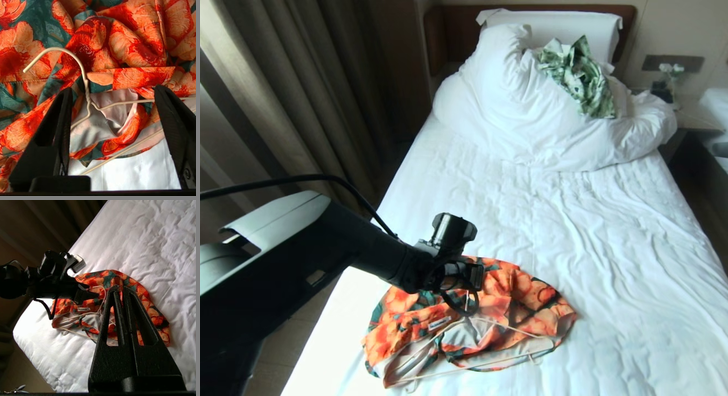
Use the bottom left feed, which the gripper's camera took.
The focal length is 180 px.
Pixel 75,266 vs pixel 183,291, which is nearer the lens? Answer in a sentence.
Between pixel 75,266 and pixel 183,291, the lens is nearest to pixel 75,266.
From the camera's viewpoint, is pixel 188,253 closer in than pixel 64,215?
Yes
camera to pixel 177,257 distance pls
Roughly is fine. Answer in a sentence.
The distance from the camera to pixel 177,257 comes out to 0.72 m.
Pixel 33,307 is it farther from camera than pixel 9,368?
No
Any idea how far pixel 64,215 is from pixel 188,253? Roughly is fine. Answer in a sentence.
The distance separating pixel 64,215 and pixel 188,253 is roughly 1.41 m.
